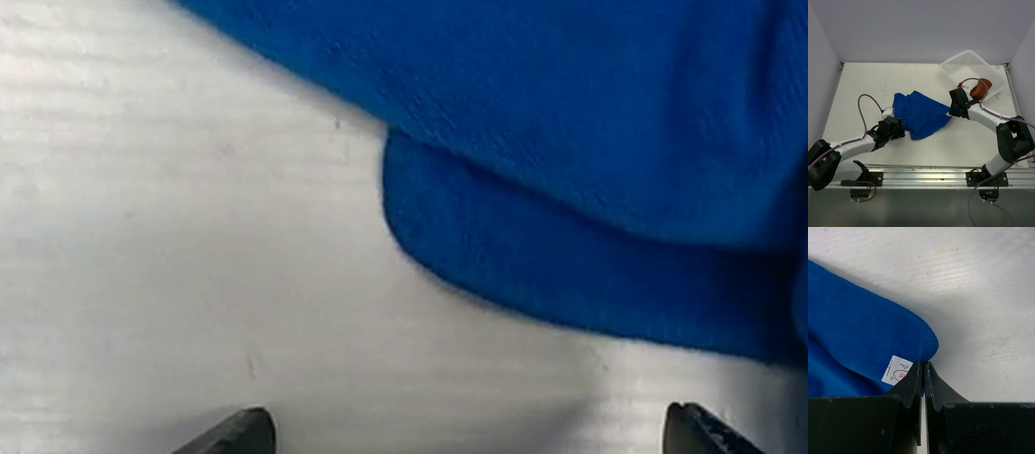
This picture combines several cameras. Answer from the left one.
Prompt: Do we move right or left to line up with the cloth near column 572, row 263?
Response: right

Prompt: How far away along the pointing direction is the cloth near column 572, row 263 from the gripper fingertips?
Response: 1.1 in

